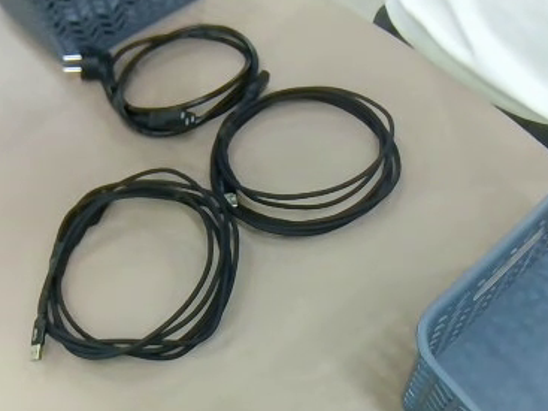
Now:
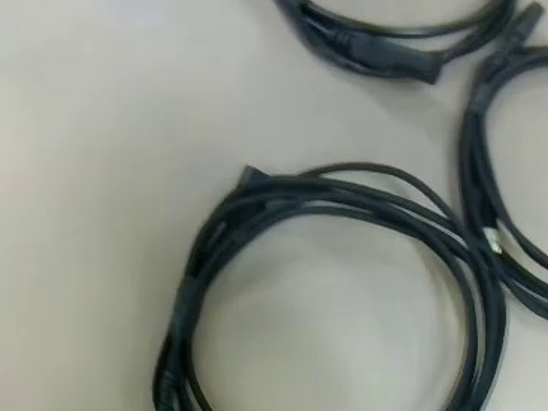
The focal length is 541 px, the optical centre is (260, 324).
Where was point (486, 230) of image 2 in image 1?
[226, 195]
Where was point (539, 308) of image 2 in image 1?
[268, 232]
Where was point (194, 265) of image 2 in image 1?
[61, 236]
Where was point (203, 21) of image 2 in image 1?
[77, 128]
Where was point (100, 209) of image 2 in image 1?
[19, 227]
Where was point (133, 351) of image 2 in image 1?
[31, 296]
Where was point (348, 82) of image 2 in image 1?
[151, 142]
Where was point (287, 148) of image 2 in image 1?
[117, 181]
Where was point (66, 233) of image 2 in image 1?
[0, 242]
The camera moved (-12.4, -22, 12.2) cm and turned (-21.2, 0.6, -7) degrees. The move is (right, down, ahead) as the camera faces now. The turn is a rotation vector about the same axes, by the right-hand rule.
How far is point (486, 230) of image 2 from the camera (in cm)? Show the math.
Same point in image 1: (226, 195)
Lens distortion: too large to triangulate
Depth by eye ≈ 25.7 cm
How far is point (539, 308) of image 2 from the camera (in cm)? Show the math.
Same point in image 1: (268, 232)
Lens distortion: too large to triangulate
Depth by eye ≈ 25.5 cm
